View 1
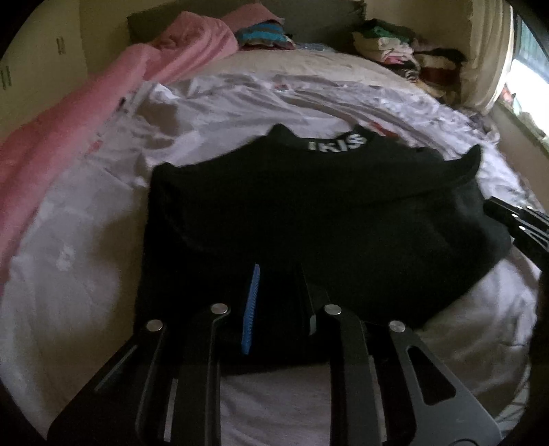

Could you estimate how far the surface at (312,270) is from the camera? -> Approximately 13.4 cm.
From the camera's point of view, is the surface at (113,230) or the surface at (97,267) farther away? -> The surface at (113,230).
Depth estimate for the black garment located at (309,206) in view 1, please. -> Approximately 16.6 cm.
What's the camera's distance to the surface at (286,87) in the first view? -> Approximately 45.3 cm.
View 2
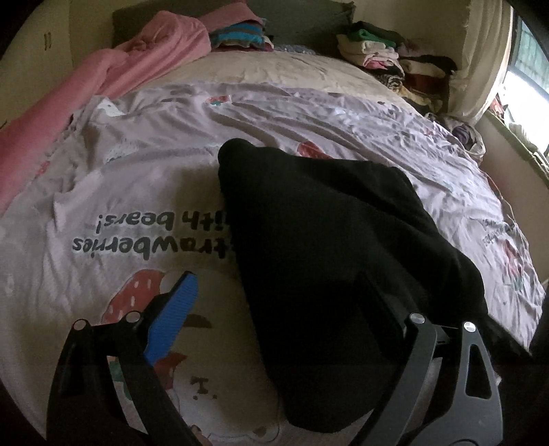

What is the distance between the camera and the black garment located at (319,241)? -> Approximately 13.6 cm.
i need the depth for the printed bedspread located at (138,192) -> Approximately 20.6 cm.
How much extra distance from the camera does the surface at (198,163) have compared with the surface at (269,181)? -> Approximately 7.6 cm.
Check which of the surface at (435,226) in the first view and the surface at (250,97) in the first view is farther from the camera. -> The surface at (250,97) in the first view.
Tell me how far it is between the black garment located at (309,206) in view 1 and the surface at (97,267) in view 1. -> Approximately 20.5 cm.
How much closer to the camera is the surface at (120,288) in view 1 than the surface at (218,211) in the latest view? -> 6.8 cm.
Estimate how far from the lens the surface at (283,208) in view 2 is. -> Approximately 15.1 cm.
